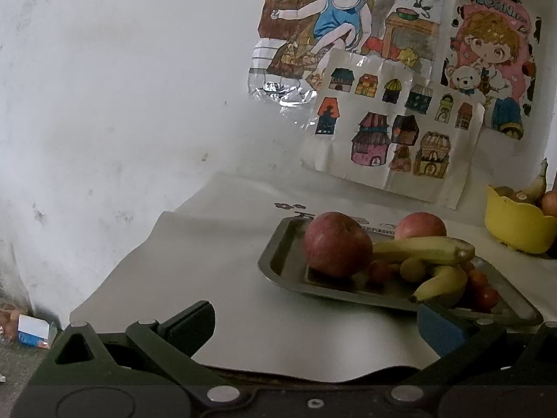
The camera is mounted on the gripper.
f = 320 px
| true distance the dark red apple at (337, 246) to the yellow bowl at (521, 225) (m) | 0.441 |
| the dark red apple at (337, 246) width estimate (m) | 0.071 |
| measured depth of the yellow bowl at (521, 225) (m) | 0.516 |
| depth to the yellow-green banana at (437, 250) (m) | 0.311 |
